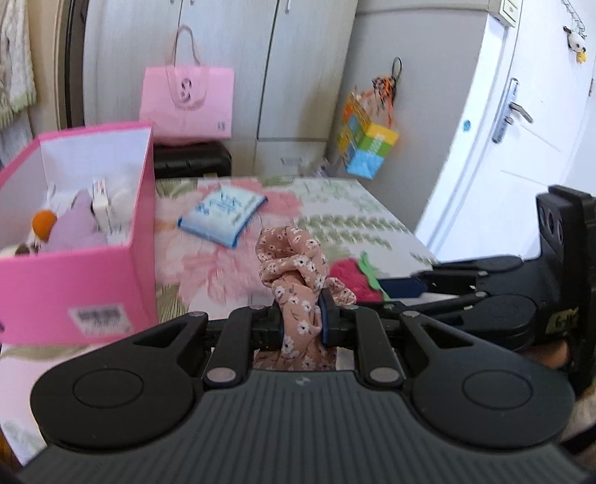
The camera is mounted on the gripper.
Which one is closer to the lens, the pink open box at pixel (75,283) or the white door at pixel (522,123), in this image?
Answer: the pink open box
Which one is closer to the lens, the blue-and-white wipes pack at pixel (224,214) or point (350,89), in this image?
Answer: the blue-and-white wipes pack at pixel (224,214)
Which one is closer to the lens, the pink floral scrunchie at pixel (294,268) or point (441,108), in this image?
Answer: the pink floral scrunchie at pixel (294,268)
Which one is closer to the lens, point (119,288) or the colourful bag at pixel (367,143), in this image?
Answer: point (119,288)
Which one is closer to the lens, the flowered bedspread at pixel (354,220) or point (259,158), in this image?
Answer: the flowered bedspread at pixel (354,220)
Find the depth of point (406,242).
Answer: 0.421 m
